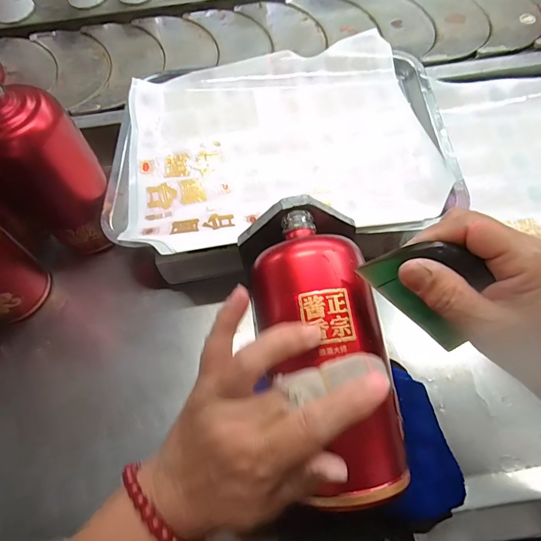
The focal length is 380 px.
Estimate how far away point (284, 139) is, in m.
0.392
